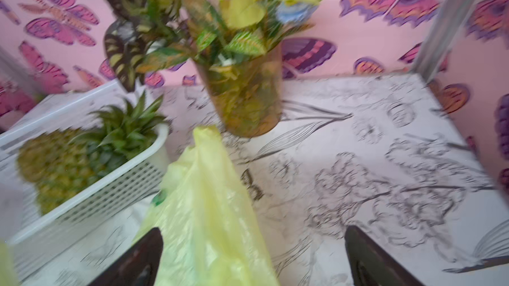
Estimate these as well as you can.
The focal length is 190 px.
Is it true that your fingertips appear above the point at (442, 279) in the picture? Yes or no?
Yes
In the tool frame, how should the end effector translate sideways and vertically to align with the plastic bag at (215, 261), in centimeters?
Left: 4.3 cm, then down: 12.8 cm
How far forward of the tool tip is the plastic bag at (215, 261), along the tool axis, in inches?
Approx. 2.6 in
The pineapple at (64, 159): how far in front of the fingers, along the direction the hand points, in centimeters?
Approx. 16.6 cm
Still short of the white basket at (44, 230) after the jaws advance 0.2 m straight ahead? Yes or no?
No
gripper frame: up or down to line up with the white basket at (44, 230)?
Down
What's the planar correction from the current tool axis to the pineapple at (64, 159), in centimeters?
Left: 27.8 cm, then down: 7.3 cm
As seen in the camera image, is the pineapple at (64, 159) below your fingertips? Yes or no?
No
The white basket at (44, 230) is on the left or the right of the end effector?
Left
